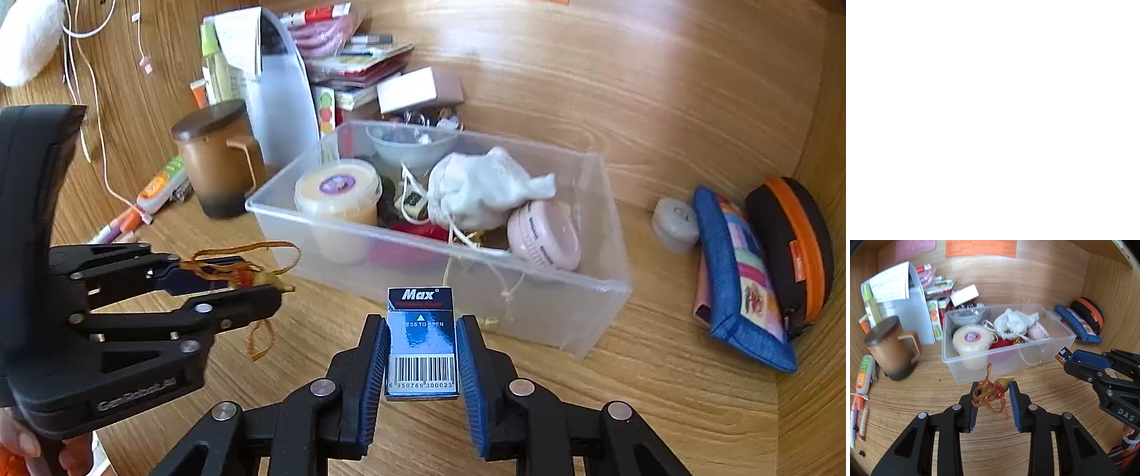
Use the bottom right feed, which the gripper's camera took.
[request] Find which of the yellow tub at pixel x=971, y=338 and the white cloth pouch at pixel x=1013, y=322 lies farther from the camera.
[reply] The white cloth pouch, it's more distant.
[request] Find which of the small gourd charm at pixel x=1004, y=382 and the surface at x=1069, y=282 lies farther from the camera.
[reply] The surface at x=1069, y=282, it's more distant.
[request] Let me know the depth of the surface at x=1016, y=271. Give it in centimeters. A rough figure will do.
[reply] Close to 29 cm.
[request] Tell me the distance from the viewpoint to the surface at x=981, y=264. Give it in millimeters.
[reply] The surface at x=981, y=264 sits about 259 mm away.
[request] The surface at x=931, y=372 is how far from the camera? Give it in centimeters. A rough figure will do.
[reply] Looks like 21 cm.
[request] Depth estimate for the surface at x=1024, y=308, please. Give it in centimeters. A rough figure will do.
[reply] It's about 30 cm away.
